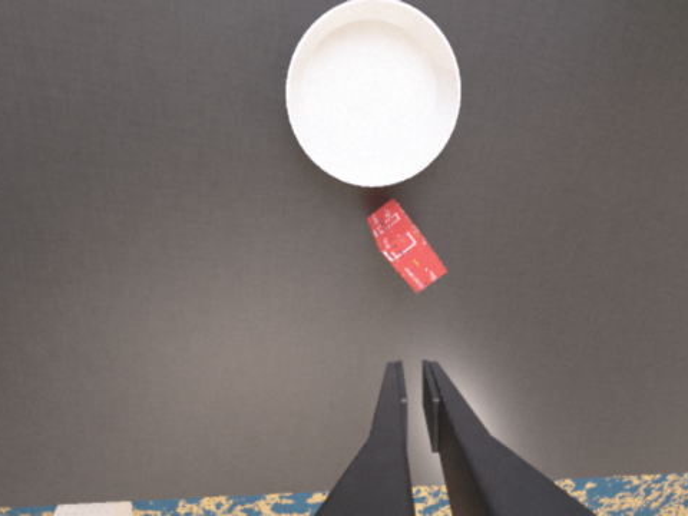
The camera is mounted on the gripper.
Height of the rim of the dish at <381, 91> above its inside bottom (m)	0.025
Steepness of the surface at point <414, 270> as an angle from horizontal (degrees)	0
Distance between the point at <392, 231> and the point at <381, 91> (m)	0.106
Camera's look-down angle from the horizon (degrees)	63
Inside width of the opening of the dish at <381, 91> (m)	0.121
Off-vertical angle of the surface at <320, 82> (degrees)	90
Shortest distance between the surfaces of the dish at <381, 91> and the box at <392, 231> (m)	0.023
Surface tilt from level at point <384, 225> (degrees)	90
